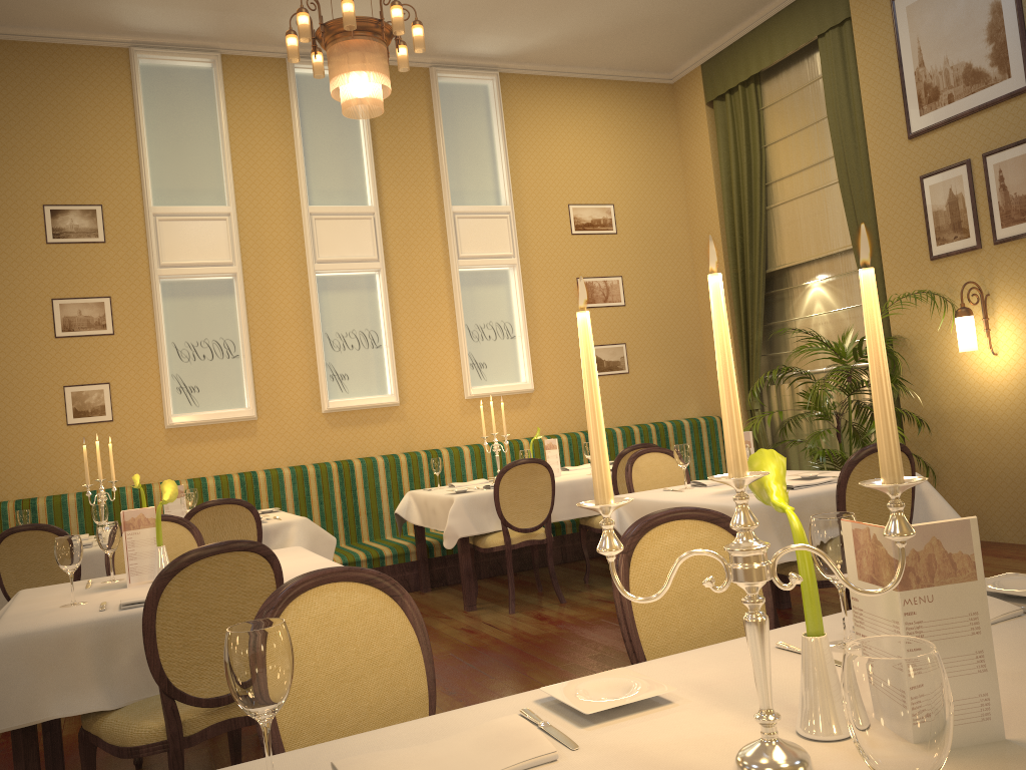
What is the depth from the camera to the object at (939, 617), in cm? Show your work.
Opposite edges: (926, 523), (954, 747)
True size across the line of sight ≈ 28.2 cm
Apparent size = √((954 − 926)² + (747 − 523)²) = 226 px
Focal length ≈ 890 px
Distance = focal length × true size ÷ apparent size = 890 × 28.2 ÷ 226 = 111.1 cm
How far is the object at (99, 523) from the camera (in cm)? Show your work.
Opposite edges: (97, 503), (103, 549)
True size across the line of sight ≈ 26.2 cm
Apparent size = √((103 − 97)² + (549 − 503)²) = 46 px
Distance = focal length × true size ÷ apparent size = 890 × 26.2 ÷ 46 = 506.9 cm
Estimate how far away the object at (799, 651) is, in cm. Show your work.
Opposite edges: (776, 643), (842, 664)
True size across the line of sight ≈ 11.7 cm
Apparent size = √((842 − 776)² + (664 − 643)²) = 69 px
Distance = focal length × true size ÷ apparent size = 890 × 11.7 ÷ 69 = 150.9 cm
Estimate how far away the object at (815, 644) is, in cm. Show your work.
Opposite edges: (769, 449), (825, 740)
True size across the line of sight ≈ 40.8 cm
Apparent size = √((825 − 769)² + (740 − 449)²) = 296 px
Distance = focal length × true size ÷ apparent size = 890 × 40.8 ÷ 296 = 122.7 cm
